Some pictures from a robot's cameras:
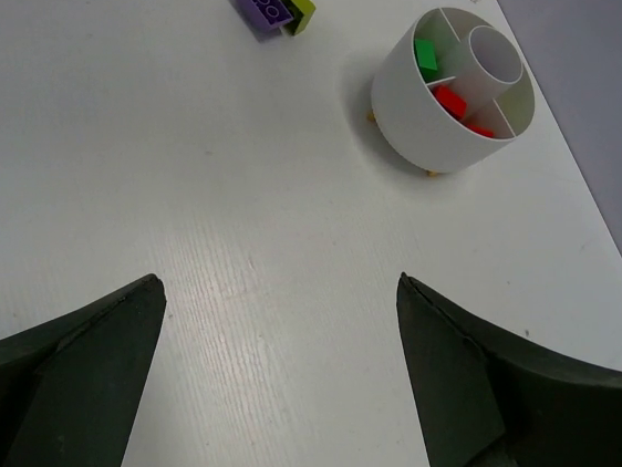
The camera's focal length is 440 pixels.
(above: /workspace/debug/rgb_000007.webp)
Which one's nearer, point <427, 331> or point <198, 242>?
point <427, 331>
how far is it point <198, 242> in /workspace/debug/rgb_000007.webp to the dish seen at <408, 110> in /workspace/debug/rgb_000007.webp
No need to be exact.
9 inches
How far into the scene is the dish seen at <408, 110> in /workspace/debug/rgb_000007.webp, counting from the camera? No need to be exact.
16 inches
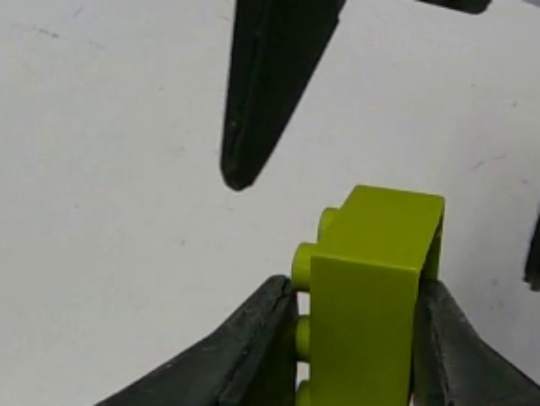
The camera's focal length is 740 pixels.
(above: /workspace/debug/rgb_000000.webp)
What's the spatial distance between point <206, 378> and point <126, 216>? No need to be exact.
15 inches
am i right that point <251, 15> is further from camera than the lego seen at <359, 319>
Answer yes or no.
yes
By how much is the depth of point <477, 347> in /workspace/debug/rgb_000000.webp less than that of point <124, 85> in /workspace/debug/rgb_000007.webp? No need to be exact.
10 inches
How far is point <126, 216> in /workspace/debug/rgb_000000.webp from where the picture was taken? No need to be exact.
19 inches
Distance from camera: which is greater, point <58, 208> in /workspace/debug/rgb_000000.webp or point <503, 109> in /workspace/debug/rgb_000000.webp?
point <503, 109> in /workspace/debug/rgb_000000.webp
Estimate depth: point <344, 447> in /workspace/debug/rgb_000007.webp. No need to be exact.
14 inches
